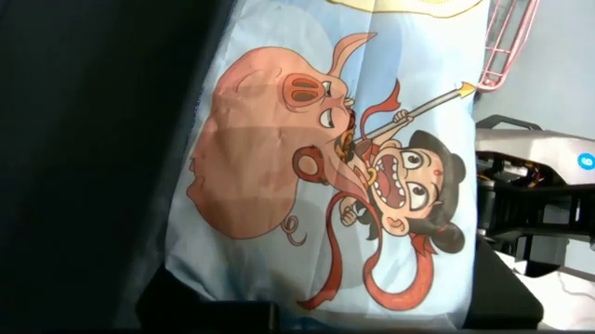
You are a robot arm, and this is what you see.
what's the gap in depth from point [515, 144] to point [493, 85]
21.5 cm
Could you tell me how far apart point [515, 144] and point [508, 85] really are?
35.5 cm
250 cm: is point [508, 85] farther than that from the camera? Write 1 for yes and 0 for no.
0
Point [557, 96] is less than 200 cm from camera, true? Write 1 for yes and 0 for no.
1
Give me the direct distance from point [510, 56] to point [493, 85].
14.6 cm
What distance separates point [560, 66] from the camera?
111.3 cm
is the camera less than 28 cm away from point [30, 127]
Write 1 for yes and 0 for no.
1
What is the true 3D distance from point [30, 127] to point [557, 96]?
142.8 cm
